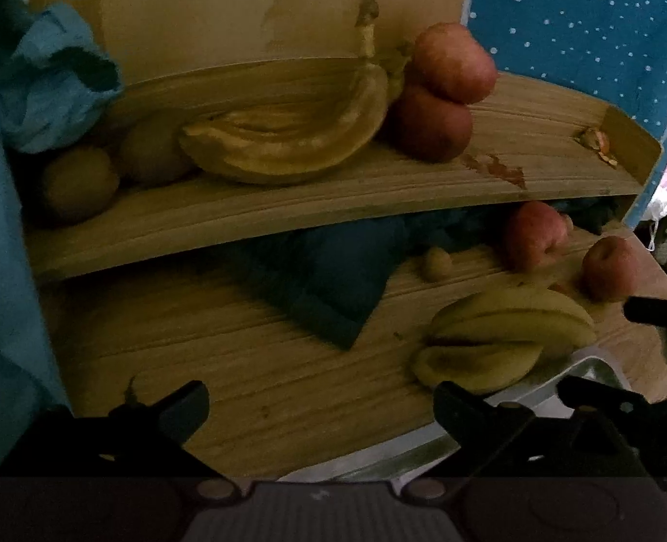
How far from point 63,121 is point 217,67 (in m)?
0.116

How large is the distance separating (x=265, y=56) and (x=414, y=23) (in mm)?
128

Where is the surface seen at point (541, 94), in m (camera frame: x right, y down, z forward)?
(0.239, -0.206, 0.326)

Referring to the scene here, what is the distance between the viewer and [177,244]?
20.5 cm

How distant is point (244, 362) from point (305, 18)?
10.21 inches

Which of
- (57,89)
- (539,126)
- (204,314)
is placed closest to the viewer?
(57,89)

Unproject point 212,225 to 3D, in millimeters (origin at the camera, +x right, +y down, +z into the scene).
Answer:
(-74, -28, 210)

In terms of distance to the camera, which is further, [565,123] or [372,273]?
[565,123]

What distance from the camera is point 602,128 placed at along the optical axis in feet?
1.249

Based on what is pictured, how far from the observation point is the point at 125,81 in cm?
21.0

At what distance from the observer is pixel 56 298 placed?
215 millimetres

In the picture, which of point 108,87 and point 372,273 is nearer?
point 108,87

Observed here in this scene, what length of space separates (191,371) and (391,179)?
0.191m

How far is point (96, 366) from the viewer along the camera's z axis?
0.203 m

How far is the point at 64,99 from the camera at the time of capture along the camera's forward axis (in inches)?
6.00

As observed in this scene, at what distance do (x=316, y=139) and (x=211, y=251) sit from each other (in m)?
0.099

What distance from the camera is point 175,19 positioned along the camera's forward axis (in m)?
0.197

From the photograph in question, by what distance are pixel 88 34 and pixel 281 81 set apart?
0.146m

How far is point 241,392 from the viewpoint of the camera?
208 millimetres

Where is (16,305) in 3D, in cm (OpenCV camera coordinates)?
(-17.4, 1.5, 14.0)

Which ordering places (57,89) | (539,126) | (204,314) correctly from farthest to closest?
1. (539,126)
2. (204,314)
3. (57,89)

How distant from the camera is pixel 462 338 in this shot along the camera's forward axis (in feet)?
0.705
